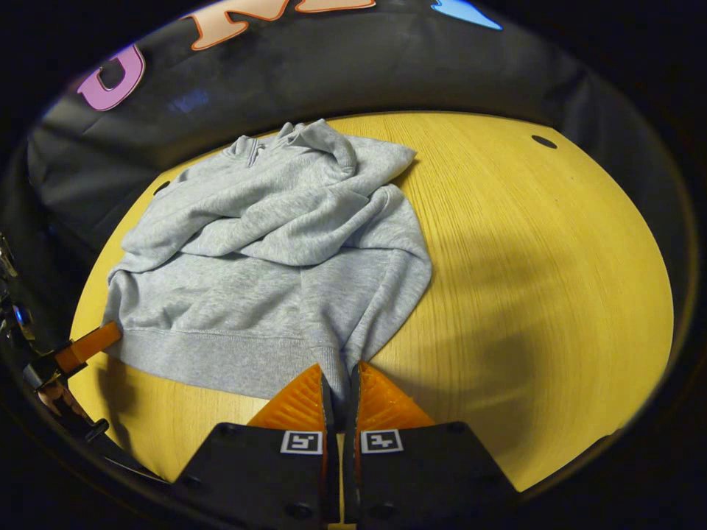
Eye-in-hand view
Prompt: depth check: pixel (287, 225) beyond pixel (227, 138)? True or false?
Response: false

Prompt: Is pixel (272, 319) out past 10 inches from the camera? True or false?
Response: false

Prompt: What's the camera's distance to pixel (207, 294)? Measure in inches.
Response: approx. 6.6 inches

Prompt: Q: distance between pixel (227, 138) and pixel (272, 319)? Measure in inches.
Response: approx. 21.9 inches

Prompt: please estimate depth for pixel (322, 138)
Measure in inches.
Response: approx. 7.3 inches

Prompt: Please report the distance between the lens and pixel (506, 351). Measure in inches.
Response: approx. 5.0 inches

